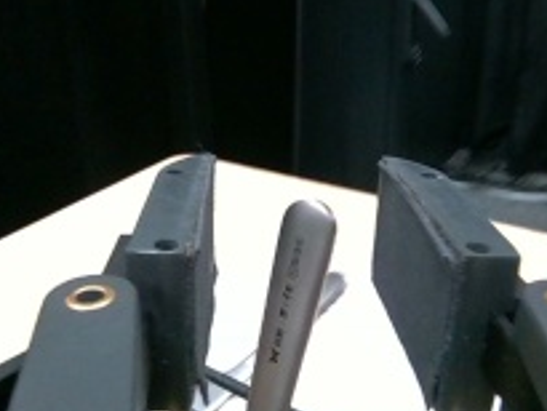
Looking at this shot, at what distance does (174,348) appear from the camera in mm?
75

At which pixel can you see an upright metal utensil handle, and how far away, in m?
(286,313), 0.133 m

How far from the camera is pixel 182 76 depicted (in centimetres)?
150.5

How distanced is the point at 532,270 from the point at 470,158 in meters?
1.757

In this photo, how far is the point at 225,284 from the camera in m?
0.451

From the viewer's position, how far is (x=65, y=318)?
0.064m

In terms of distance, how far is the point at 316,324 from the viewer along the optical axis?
40.3 centimetres

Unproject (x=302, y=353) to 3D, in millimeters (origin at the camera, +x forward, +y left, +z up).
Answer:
(134, -6, -33)

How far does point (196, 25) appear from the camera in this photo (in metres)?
1.468

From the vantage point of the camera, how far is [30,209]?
1.333 meters

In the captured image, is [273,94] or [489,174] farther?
[489,174]

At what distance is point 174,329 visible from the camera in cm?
7.4

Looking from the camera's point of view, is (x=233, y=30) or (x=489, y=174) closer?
(x=233, y=30)

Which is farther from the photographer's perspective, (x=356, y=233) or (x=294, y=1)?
(x=294, y=1)

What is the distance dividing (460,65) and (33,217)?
140.6cm

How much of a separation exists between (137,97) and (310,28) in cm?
49.0

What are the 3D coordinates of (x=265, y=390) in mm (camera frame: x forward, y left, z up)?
(137, 2, -43)

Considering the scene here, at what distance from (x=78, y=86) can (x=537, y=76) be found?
1.423 metres
